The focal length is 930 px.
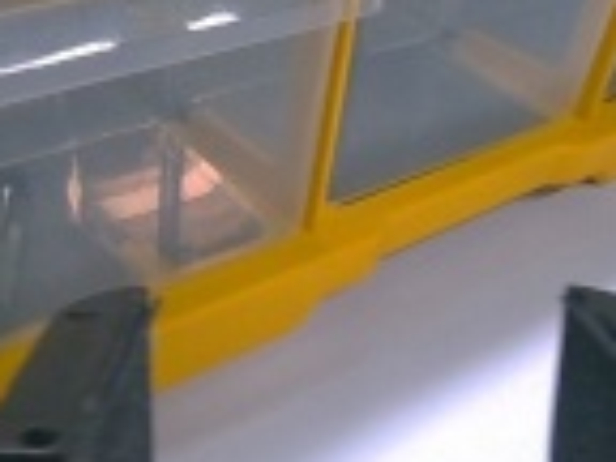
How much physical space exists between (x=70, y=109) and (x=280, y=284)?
3.07 inches

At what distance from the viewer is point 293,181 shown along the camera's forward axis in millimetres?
232

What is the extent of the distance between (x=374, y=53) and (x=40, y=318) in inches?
4.06

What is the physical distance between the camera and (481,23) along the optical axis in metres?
0.259

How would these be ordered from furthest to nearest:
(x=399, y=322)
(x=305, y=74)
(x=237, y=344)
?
(x=399, y=322)
(x=237, y=344)
(x=305, y=74)

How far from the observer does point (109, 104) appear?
0.597 feet

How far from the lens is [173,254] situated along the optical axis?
8.56 inches

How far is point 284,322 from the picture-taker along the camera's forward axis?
0.801 ft

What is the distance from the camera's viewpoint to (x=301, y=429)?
223mm

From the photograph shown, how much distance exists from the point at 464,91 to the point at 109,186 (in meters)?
0.120

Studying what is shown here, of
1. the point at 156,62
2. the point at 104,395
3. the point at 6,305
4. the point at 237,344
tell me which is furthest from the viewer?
the point at 237,344

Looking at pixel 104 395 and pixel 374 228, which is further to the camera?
pixel 374 228

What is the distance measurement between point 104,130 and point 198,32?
31mm

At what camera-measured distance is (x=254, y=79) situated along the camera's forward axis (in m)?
0.205

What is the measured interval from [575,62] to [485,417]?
12.5cm

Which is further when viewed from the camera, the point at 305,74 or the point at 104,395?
the point at 305,74

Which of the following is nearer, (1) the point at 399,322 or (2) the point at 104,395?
(2) the point at 104,395

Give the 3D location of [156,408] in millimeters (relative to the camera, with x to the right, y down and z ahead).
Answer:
(-37, 43, 221)

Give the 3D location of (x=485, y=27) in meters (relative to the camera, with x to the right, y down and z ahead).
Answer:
(0.048, -0.055, 0.262)

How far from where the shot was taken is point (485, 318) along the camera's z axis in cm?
26.7

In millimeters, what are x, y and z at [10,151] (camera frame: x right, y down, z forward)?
(-56, -15, 172)

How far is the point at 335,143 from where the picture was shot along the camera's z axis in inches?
9.49

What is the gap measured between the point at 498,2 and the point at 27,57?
149mm
